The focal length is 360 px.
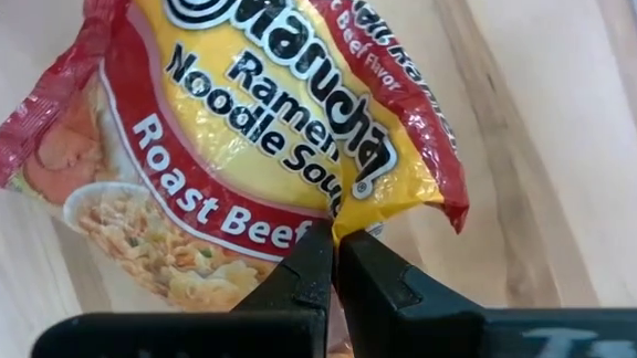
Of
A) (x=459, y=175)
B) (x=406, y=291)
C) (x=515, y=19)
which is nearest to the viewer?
(x=406, y=291)

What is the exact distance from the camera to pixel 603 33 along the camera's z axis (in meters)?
0.133

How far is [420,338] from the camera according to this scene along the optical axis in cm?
4.8

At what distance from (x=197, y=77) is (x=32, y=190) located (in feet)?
0.218

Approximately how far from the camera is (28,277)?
137 mm

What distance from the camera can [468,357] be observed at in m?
0.037

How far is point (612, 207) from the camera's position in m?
0.136

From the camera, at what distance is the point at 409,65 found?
0.101 metres

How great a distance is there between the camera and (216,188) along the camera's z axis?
99 mm

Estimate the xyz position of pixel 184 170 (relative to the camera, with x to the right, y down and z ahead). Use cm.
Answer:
(-3.7, -0.2, 9.8)

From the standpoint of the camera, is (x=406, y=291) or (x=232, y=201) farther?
(x=232, y=201)

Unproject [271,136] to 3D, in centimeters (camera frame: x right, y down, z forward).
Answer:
(-1.3, -1.2, 9.7)

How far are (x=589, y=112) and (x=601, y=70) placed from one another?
0.051 feet

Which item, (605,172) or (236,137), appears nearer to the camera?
(236,137)

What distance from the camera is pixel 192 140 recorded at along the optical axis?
0.096m

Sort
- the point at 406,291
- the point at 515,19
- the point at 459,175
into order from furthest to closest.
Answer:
the point at 515,19 > the point at 459,175 > the point at 406,291

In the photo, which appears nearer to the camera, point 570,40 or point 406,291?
point 406,291

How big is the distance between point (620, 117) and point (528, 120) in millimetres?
34

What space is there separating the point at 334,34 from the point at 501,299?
113 mm

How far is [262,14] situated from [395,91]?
40 mm

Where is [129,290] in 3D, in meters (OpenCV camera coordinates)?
(-0.073, 0.043, 0.137)

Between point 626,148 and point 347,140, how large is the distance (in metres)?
0.111

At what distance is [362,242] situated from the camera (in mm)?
88
